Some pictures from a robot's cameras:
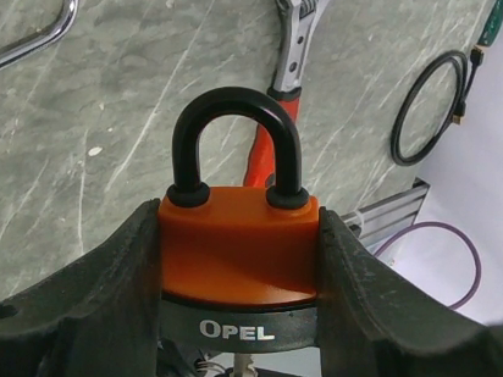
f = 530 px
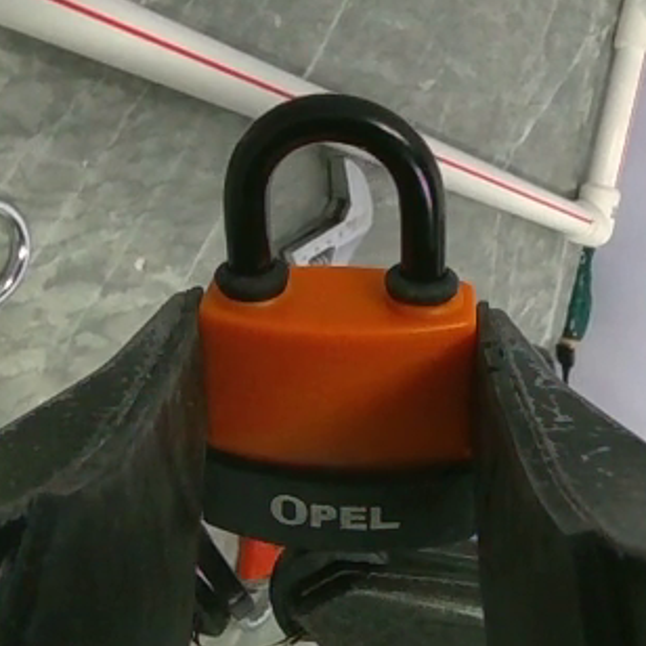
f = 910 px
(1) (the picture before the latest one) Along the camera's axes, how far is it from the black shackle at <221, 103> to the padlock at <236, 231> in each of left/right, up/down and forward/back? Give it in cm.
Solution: 0.3 cm right, 3.1 cm down, 0.6 cm forward.
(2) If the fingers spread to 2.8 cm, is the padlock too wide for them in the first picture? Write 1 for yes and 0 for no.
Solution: 1
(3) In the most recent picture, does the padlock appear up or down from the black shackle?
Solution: Down.
